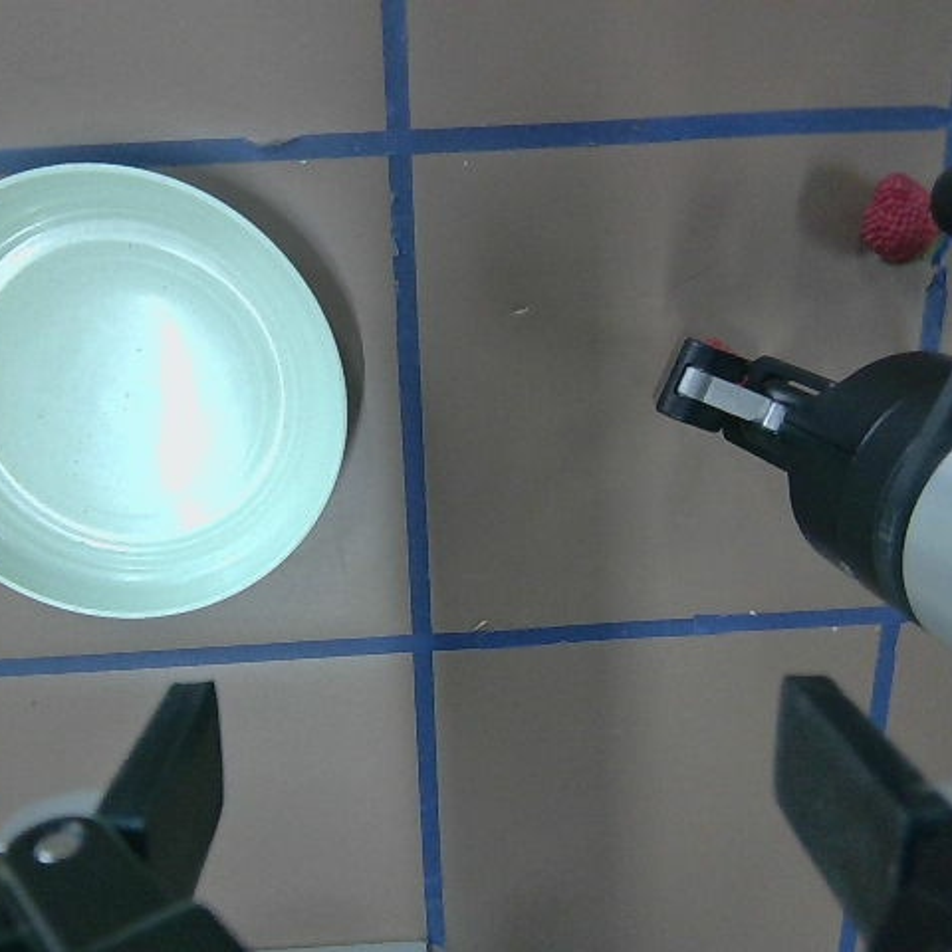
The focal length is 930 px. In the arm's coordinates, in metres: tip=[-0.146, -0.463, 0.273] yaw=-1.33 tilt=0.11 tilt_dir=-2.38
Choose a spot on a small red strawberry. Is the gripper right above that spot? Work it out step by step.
Small red strawberry: pixel (897, 227)
Going straight down, the gripper lands at: (433, 375)
Gap right in the image ≈ 0.193 m
Gap up in the image ≈ 0.064 m
Image right, in the arm's axes = (cos(yaw), sin(yaw)) = (cos(-1.33), sin(-1.33)) = (0.238, -0.971)
Image up, in the arm's axes = (-sin(yaw), cos(yaw)) = (0.971, 0.238)
Move = gap right × image right + gap up × image up = 0.193 × (0.238, -0.971) + 0.064 × (0.971, 0.238) = (0.108, -0.172) m
Goal = tip + move = (-0.146, -0.463) + (0.108, -0.172) = (-0.038, -0.635) m
Length of the move = √(0.108² + (-0.172)²) = 0.203 m
Lined up (within 0.02 m)? 0.203 ≥ 0.02, so no
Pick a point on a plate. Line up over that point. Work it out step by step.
Plate: pixel (108, 377)
Going straight down, the gripper lands at: (433, 375)
Gap right in the image ≈ -0.144 m
Gap up in the image ≈ 0.004 m
Image right, in the arm's axes = (cos(yaw), sin(yaw)) = (cos(-1.33), sin(-1.33)) = (0.238, -0.971)
Image up, in the arm's axes = (-sin(yaw), cos(yaw)) = (0.971, 0.238)
Move = gap right × image right + gap up × image up = -0.144 × (0.238, -0.971) + 0.004 × (0.971, 0.238) = (-0.030, 0.141) m
Goal = tip + move = (-0.146, -0.463) + (-0.030, 0.141) = (-0.176, -0.322) m
Length of the move = √((-0.030)² + 0.141²) = 0.144 m
Lined up already (within 0.02 m)? 0.144 ≥ 0.02, so no
